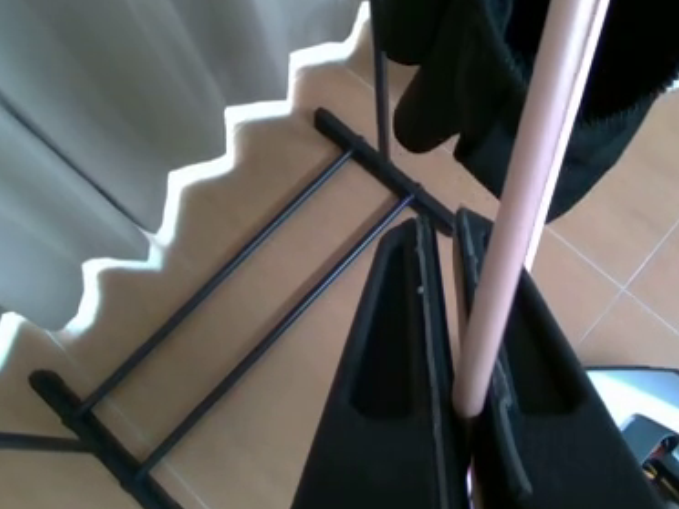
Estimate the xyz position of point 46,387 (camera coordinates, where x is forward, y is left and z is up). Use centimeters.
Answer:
(114.7, 54.0, -24.8)

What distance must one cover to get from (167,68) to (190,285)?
0.43 metres

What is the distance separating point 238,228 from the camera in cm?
125.3

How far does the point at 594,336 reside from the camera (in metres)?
1.10

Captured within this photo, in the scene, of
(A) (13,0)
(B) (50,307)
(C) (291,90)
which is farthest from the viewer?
(C) (291,90)

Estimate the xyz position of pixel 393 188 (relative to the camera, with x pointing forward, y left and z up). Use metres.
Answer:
(1.241, -0.114, 0.138)

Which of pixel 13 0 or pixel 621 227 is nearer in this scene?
pixel 13 0

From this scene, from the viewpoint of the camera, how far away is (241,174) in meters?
1.30

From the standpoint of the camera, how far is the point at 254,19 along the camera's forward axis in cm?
106.5

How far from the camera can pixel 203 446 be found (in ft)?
3.65

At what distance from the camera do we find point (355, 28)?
1388 mm

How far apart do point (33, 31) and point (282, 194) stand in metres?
0.57

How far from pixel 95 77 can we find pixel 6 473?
2.426ft

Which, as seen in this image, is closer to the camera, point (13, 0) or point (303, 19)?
point (13, 0)

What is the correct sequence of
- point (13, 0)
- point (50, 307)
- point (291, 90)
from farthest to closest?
point (291, 90) > point (50, 307) > point (13, 0)

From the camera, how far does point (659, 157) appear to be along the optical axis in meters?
1.22

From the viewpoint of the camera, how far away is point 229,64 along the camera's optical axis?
3.793 ft

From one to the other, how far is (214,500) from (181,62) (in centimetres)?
76.5

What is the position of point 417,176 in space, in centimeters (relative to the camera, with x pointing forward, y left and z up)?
(125.7, -16.6, 16.7)

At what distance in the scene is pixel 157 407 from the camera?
114.2cm

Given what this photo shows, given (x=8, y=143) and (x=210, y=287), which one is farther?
(x=210, y=287)

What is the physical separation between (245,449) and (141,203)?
0.50 m

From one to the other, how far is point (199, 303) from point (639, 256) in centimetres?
88.3
